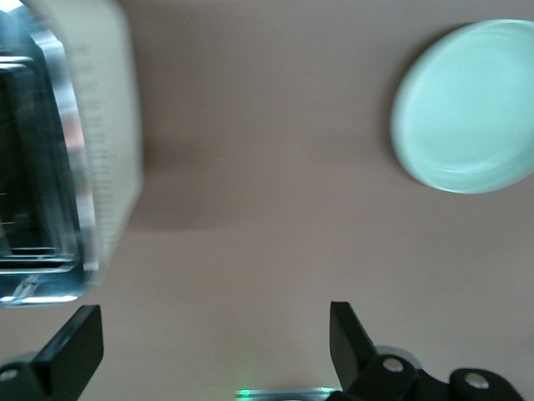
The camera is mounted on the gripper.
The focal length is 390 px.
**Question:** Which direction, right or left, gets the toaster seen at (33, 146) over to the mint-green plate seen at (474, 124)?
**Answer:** Right.

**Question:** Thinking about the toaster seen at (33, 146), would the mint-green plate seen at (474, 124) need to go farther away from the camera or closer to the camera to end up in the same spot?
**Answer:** Closer.

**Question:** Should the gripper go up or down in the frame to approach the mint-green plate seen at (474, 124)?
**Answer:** Up.

